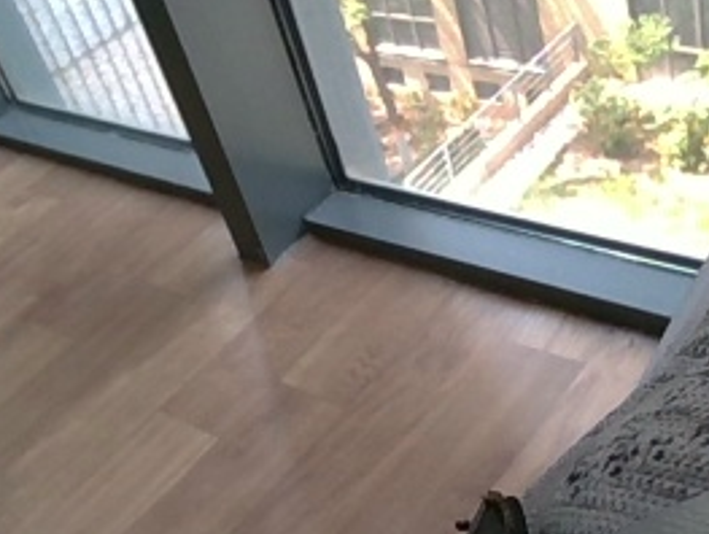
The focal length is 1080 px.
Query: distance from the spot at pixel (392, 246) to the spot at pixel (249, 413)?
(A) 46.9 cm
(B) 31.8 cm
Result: B
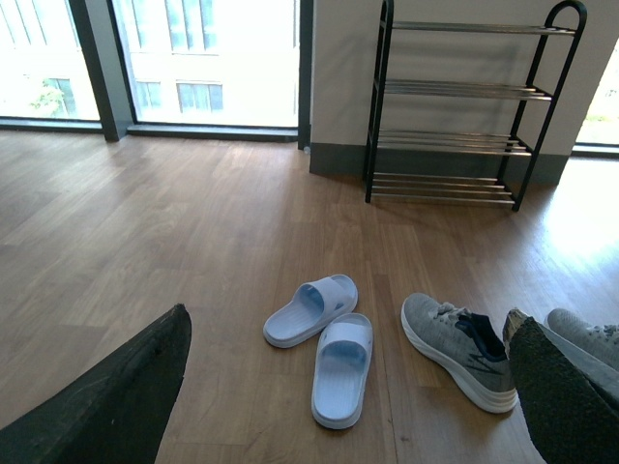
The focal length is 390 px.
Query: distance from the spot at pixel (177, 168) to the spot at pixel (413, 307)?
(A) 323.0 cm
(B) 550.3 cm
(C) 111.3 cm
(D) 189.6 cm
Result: C
